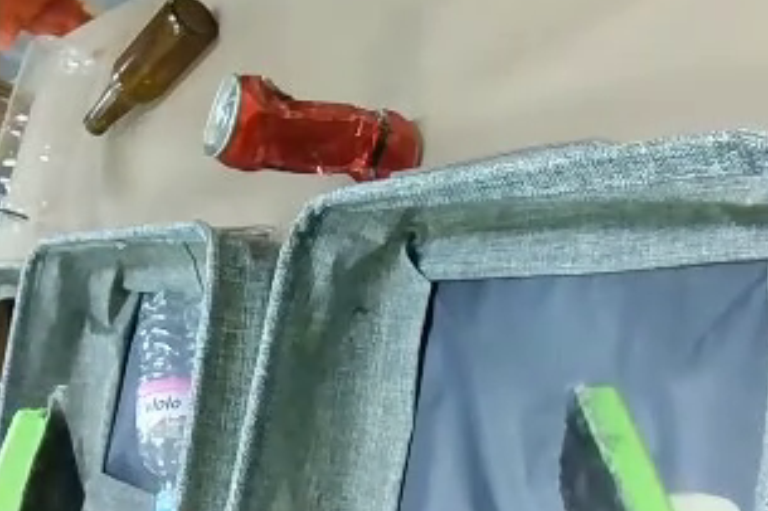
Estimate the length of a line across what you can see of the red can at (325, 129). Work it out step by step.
True size ~ 13.1 cm
Edges: (208, 119), (419, 137)
Size in pixels = sqrt((419 - 208)**2 + (137 - 119)**2) = 212 px
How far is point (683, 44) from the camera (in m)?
0.425
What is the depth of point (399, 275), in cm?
50.8
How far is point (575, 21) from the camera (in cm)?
48.9
